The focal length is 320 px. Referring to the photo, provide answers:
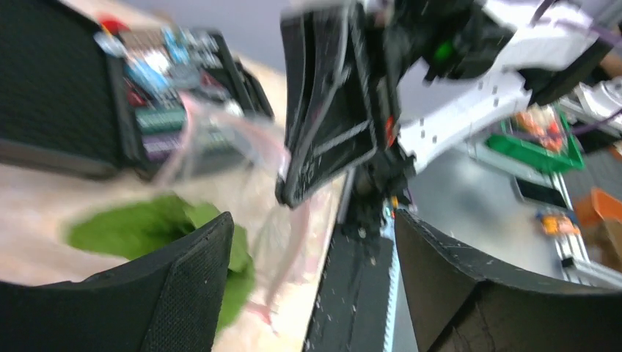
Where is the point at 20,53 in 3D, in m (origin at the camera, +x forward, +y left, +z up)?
(0.425, 0.399, 0.165)

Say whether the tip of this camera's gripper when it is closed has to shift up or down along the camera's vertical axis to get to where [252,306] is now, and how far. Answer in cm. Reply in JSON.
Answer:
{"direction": "down", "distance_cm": 16.5}

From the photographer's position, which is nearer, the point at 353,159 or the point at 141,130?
the point at 353,159

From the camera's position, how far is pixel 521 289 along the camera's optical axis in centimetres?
5.9

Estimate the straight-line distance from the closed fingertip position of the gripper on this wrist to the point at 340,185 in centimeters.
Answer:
47.7

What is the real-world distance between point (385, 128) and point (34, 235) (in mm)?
473

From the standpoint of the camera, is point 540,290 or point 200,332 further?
point 200,332

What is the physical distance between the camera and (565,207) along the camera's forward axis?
0.79 m

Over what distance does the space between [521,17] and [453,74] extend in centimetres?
12.9

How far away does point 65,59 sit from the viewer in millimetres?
485

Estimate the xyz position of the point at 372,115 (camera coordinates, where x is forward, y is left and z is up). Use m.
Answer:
(0.223, -0.039, 0.043)

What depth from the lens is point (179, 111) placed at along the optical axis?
1.691ft

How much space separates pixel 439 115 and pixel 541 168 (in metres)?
0.55

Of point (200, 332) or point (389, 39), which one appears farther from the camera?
point (389, 39)

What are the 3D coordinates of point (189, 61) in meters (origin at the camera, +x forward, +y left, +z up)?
(0.592, 0.238, 0.214)

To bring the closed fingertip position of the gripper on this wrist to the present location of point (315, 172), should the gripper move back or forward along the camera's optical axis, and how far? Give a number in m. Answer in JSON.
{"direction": "forward", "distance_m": 0.063}

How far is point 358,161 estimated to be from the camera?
231mm

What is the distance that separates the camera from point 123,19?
0.70 metres

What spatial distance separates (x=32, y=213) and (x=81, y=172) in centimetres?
10.1

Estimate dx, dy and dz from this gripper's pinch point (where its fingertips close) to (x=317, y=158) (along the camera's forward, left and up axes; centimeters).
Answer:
(6.1, -0.1, 3.1)

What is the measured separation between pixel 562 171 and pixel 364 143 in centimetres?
87.3

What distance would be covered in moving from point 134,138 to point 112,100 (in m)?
0.09

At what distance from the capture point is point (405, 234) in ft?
0.43

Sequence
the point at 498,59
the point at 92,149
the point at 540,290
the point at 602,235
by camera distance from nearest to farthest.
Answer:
the point at 540,290 < the point at 498,59 < the point at 92,149 < the point at 602,235

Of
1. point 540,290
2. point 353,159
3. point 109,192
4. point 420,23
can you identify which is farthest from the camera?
point 109,192

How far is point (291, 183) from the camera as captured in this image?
0.652ft

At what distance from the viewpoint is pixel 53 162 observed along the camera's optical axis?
0.37 m
